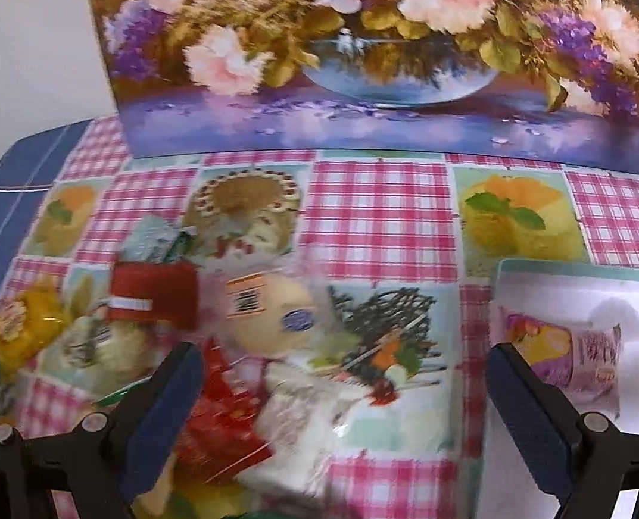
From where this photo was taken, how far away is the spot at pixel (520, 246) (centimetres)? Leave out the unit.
25.6

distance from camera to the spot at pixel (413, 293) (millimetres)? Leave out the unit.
252

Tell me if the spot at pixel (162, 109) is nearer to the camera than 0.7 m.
yes

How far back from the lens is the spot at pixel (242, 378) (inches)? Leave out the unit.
9.3

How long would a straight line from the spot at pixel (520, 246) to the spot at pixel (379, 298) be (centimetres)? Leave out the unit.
12.1

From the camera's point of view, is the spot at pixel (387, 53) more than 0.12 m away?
yes

